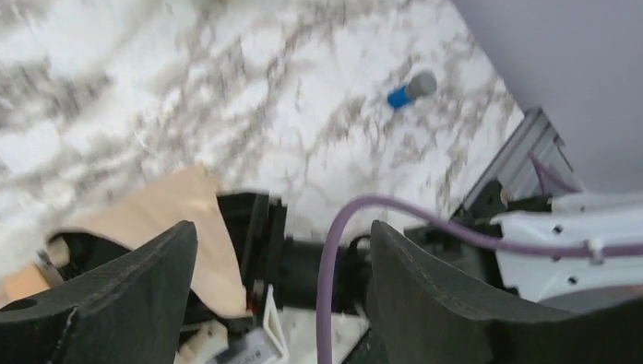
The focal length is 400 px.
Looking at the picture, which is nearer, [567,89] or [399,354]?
[399,354]

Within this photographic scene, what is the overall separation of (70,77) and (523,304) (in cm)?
40.5

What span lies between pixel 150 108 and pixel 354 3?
336 mm

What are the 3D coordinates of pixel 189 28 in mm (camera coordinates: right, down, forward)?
(-144, -168, 427)

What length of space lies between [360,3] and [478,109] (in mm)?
261

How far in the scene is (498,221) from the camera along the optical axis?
0.299 m

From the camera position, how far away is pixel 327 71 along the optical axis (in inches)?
20.33

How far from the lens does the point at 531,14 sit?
659 millimetres

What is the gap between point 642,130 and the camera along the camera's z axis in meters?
0.668

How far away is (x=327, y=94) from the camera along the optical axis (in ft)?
1.666

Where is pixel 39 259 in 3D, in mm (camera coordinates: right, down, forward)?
(-225, 62, 306)

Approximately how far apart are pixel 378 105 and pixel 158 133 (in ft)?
0.968

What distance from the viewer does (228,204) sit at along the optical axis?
33.4cm

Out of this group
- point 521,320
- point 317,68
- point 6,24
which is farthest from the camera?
point 317,68

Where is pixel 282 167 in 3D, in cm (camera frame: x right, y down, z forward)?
(-4.4, -1.7, 45.1)

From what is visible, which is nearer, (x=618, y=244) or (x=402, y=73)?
(x=618, y=244)

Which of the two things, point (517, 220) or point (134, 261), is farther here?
point (517, 220)

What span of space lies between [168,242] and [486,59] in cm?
72.2

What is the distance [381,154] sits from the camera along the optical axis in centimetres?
53.3

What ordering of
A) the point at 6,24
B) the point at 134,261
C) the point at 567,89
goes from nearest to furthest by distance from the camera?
1. the point at 134,261
2. the point at 6,24
3. the point at 567,89

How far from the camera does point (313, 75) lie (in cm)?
50.2

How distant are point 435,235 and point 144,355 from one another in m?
0.257

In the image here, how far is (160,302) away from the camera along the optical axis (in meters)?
0.109
